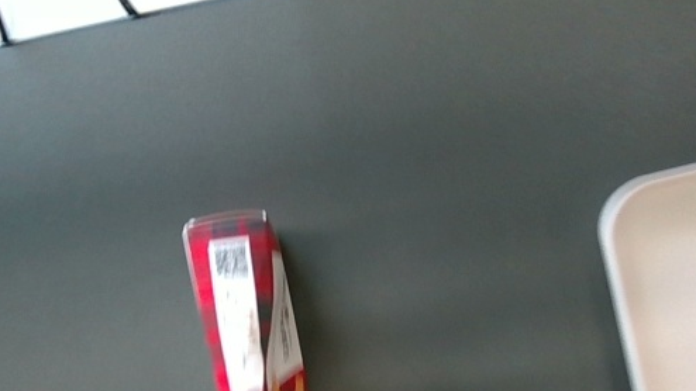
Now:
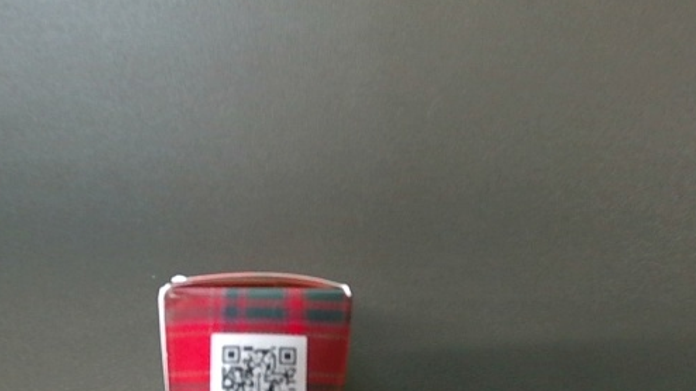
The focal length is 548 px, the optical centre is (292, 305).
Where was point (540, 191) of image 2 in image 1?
[420, 128]
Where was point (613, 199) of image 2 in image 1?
[466, 126]
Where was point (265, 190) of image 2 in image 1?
[249, 152]
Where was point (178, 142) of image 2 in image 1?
[190, 130]
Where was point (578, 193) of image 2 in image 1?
[443, 126]
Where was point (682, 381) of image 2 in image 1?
[518, 233]
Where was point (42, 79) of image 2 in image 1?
[98, 101]
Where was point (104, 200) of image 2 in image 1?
[151, 173]
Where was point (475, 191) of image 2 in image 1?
[379, 134]
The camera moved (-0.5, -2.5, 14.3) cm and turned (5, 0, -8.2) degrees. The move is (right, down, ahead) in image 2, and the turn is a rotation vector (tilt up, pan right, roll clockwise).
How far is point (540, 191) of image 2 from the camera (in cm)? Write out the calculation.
Match in image 1: (420, 128)
Lens distortion: small
Corrected for the turn = (420, 128) rotated by (-5, 0, 8.2) degrees = (437, 199)
Parallax in x = 437 - 540 = -103 px
Pixels from centre = 437 - 292 = 145 px
Depth = (focal length × move right - pixels from centre × move ahead) / parallax = (548 × (-0.5) - 145 × 14.3) / (-103) = (-274 - 2073.5) / (-103) = -2347.5 / (-103) = 22.8 cm
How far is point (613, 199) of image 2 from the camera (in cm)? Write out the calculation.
Match in image 1: (466, 126)
Lens distortion: small
Corrected for the turn = (466, 126) rotated by (-5, 0, 8.2) degrees = (482, 203)
Parallax in x = 482 - 613 = -131 px
Pixels from centre = 482 - 292 = 190 px
Depth = (focal length × move right - pixels from centre × move ahead) / parallax = (548 × (-0.5) - 190 × 14.3) / (-131) = (-274 - 2717) / (-131) = -2991 / (-131) = 22.8 cm
